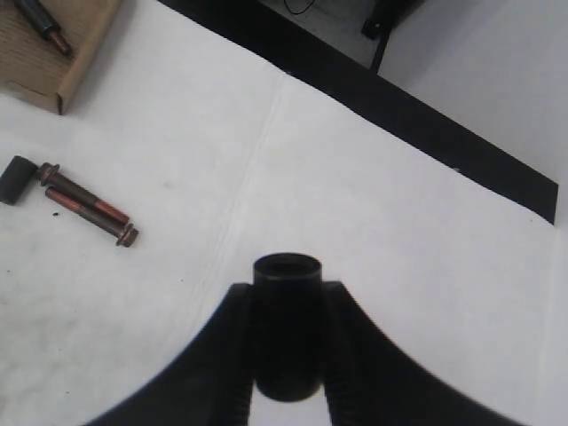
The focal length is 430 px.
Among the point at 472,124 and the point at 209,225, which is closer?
the point at 209,225

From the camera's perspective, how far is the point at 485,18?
0.930 meters

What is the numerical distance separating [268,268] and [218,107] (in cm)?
31.1

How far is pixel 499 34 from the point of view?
85.3cm

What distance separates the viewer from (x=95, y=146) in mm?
359

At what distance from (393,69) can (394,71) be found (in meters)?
0.016

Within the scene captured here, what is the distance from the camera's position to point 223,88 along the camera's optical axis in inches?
16.36

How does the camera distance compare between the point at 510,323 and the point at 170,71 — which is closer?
the point at 170,71

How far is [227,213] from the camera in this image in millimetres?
389

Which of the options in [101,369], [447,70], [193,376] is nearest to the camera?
[193,376]

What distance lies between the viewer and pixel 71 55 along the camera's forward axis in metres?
0.367

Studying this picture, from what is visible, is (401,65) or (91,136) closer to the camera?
(91,136)

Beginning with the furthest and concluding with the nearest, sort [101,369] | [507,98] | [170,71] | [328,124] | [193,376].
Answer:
1. [507,98]
2. [328,124]
3. [170,71]
4. [101,369]
5. [193,376]

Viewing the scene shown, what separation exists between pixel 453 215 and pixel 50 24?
432mm

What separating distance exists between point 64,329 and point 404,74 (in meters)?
1.076

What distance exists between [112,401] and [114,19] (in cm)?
31.5

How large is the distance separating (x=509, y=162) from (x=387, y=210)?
0.662 ft

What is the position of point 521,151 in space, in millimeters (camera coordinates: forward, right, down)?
(661, 357, -63)

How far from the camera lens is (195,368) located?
2.99 inches

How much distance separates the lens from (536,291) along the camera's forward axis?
1.669 feet

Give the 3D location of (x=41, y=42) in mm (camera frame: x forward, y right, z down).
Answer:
(361, -200, -124)

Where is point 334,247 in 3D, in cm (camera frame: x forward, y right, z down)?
(42.2, 4.8, 5.3)

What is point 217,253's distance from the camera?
1.238ft
